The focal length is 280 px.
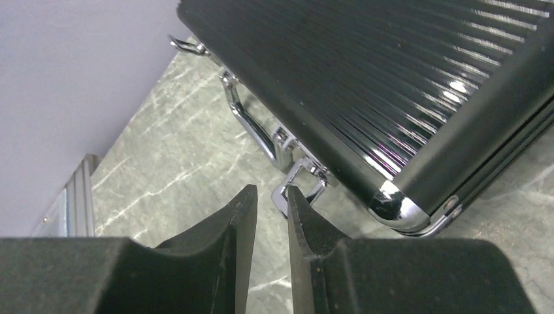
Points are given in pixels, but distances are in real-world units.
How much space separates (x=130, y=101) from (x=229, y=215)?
0.438 meters

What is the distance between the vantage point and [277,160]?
21.1cm

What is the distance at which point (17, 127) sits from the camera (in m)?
0.405

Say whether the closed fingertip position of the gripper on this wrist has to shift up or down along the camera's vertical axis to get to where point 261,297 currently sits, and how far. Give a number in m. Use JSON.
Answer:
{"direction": "down", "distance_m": 0.080}

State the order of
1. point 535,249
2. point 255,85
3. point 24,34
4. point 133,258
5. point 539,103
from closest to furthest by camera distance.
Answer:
point 133,258, point 539,103, point 535,249, point 255,85, point 24,34

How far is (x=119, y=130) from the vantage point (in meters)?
0.478

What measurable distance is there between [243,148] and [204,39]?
3.80 inches

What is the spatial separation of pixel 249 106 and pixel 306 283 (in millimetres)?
233

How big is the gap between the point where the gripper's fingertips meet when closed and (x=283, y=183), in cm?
6.2

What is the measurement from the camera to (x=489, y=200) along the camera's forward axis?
5.44 inches

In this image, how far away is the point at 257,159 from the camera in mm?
241

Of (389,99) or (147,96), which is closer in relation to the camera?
(389,99)

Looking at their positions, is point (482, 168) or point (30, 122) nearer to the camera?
point (482, 168)

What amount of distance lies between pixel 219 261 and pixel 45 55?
17.74 inches

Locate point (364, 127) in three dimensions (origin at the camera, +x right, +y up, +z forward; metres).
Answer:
(0.034, 0.011, 0.116)

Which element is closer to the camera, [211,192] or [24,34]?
[211,192]

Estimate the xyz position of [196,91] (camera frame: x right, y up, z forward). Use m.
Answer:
(-0.101, 0.076, 0.336)

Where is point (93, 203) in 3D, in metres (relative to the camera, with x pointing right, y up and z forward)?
(-0.279, -0.071, 0.415)

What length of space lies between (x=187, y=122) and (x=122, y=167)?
14.2 centimetres

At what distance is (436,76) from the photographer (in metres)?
0.105

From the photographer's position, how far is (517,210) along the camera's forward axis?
131 millimetres

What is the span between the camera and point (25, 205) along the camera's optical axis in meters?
0.483

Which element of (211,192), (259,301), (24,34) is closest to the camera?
(259,301)

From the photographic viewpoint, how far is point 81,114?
0.436 metres

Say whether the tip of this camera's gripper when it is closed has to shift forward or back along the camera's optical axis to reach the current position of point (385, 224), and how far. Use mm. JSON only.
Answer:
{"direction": "back", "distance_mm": 40}

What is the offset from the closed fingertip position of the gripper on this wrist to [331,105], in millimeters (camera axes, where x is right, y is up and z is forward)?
(28, 41, -20)

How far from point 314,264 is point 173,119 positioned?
34.2 cm
